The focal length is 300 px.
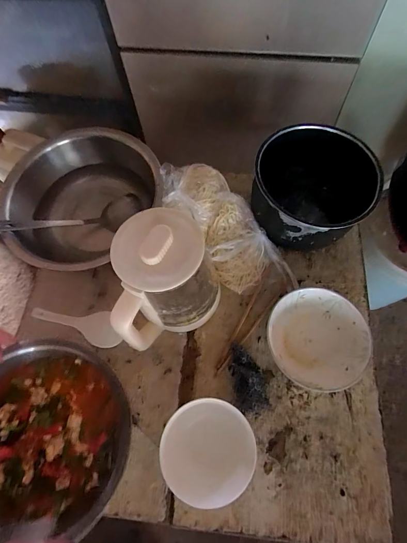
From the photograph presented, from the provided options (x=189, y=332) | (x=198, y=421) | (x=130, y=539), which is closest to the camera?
(x=198, y=421)

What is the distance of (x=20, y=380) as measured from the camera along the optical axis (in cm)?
46.7

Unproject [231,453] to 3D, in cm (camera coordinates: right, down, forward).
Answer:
(4.2, 27.3, 44.8)

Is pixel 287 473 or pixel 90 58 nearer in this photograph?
pixel 287 473

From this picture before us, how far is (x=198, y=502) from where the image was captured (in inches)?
16.40

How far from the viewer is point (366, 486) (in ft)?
1.533

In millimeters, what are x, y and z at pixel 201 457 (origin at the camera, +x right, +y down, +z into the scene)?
(-3, 280, 448)

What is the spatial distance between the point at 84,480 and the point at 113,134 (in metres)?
0.643

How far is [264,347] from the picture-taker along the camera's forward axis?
0.559m

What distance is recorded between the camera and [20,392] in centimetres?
46.5

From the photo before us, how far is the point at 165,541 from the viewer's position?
2.816 feet

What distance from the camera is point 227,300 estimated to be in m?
0.601

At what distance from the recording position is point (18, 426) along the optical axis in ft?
1.425

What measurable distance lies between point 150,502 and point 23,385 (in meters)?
0.272

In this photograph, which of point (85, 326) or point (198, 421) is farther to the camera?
point (85, 326)

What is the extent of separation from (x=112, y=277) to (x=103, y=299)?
52 millimetres

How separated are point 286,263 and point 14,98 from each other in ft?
3.629

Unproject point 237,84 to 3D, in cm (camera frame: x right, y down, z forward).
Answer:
(8.8, -48.3, 77.2)

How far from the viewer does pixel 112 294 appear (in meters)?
0.638

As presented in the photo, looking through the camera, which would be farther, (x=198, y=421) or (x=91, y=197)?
(x=91, y=197)

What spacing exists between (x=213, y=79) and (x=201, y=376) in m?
0.739

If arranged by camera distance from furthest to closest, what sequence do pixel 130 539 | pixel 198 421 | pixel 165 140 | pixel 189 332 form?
pixel 165 140 → pixel 130 539 → pixel 189 332 → pixel 198 421

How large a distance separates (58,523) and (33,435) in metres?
0.120
